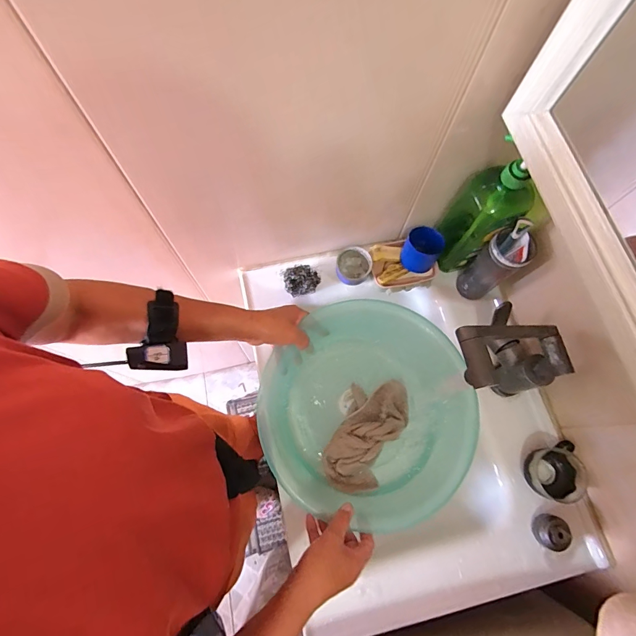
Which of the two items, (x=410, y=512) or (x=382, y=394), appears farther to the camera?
(x=382, y=394)

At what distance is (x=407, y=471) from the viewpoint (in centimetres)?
57.8

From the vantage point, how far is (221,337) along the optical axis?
497 millimetres

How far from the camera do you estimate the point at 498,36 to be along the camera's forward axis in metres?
0.37

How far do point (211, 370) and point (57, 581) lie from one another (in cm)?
123.5

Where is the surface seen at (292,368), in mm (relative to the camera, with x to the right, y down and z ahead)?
(-42, 84, 613)

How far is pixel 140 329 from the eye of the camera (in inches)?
17.68

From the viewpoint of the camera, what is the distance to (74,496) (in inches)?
8.39

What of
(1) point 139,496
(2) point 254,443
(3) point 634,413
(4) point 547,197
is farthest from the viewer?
(2) point 254,443

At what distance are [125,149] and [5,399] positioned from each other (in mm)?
336

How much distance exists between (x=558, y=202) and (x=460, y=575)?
541 mm

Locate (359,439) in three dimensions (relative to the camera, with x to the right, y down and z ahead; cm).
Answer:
(6.5, 18.9, 57.6)

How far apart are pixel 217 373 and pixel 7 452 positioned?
1.23 meters

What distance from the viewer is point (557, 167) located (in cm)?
38.5

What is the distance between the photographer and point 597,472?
0.57m

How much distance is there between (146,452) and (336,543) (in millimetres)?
283

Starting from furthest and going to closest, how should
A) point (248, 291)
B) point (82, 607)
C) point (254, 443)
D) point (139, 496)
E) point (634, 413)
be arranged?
point (254, 443) → point (248, 291) → point (634, 413) → point (139, 496) → point (82, 607)

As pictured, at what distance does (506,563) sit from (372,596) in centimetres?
21.2

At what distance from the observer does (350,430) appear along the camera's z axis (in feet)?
1.92

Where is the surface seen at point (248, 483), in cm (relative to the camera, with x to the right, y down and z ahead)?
(-8.9, 21.3, 47.4)

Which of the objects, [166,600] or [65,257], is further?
[65,257]

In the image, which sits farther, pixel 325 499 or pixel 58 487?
pixel 325 499

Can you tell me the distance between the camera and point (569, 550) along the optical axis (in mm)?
571
